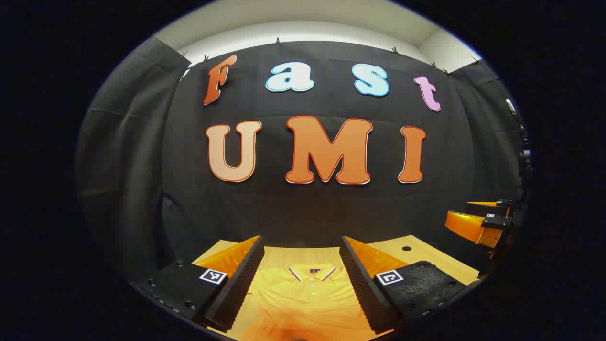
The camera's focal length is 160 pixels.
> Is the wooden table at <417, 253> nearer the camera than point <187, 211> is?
Yes.
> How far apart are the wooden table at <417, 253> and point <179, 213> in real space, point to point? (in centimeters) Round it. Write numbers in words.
One hundred twenty-four centimetres.
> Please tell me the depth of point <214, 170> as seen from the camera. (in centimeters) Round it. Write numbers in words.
Sixty-seven centimetres.
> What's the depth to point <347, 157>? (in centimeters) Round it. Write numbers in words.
Sixty-four centimetres.
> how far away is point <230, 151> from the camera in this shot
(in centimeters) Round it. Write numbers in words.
Sixty-seven centimetres.
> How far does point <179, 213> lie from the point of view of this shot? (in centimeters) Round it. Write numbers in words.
Sixty centimetres.
